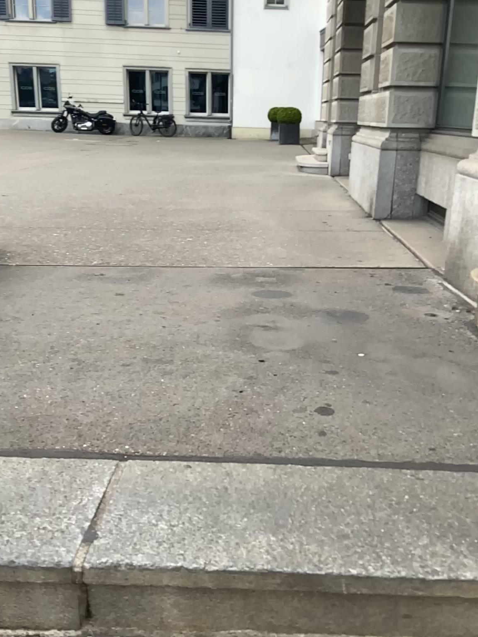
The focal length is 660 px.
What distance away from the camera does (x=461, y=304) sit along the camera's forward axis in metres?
2.77

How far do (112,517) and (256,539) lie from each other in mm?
267

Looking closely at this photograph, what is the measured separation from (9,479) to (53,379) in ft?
1.87

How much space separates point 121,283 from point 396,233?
2.42m

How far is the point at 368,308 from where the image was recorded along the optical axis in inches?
108

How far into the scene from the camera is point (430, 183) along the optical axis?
4.66 meters

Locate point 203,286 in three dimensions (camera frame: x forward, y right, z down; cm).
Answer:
(317, -17, -15)

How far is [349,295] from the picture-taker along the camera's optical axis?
2978 mm

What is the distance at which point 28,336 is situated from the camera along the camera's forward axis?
7.51 ft

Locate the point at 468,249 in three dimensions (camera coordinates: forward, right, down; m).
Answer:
(2.71, 0.96, -0.29)

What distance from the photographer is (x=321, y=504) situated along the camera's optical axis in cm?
125

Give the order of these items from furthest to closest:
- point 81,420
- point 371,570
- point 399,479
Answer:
point 81,420, point 399,479, point 371,570

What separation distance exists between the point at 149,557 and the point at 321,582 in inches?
11.6

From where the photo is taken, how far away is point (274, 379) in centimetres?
188

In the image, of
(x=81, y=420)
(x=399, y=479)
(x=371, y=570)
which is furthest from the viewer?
(x=81, y=420)

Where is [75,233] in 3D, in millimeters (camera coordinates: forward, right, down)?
(4881, -1206, -626)

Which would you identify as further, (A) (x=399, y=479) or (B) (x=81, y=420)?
(B) (x=81, y=420)

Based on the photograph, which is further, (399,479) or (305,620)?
(399,479)

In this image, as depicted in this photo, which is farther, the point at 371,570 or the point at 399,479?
the point at 399,479

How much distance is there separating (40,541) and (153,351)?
1028 millimetres

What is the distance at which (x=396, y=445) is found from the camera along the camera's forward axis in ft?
4.90

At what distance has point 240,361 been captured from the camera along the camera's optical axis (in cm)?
204

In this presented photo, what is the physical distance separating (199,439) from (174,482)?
0.66ft
